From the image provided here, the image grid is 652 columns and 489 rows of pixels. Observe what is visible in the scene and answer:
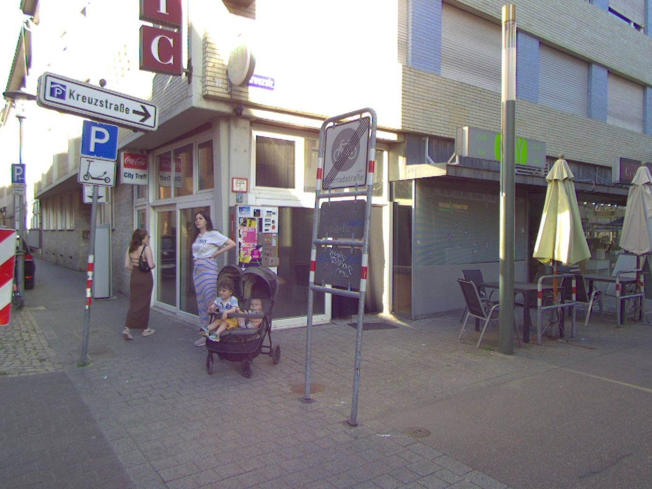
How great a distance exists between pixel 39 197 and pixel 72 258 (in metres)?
7.61

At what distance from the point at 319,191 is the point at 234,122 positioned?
2.76 m

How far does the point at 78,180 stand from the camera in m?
5.23

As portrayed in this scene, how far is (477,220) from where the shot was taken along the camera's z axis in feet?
31.9

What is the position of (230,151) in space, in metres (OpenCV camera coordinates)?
(-1.37, -1.27, 6.46)

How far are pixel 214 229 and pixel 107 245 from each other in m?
7.25

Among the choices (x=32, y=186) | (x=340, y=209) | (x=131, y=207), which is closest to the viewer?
(x=340, y=209)

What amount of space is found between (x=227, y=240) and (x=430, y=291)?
4393 millimetres

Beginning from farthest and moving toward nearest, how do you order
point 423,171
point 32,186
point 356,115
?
point 32,186 → point 423,171 → point 356,115

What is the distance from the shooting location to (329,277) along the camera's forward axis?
13.8 feet

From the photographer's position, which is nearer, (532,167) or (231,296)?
(231,296)

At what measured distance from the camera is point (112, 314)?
8.02 meters

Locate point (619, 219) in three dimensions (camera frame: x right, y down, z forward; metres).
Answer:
(5.39, -0.45, 8.97)

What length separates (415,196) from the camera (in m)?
8.45

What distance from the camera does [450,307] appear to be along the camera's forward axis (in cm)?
909

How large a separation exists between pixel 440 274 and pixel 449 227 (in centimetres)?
89

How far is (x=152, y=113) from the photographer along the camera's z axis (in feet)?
19.1

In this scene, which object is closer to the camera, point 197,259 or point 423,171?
point 197,259

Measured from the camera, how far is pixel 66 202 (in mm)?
18218

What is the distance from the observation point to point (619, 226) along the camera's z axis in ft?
29.5

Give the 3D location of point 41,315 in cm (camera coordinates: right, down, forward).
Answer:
(-527, 126, 813)

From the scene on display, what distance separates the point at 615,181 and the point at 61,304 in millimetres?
13429

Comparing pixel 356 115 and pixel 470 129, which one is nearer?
pixel 356 115
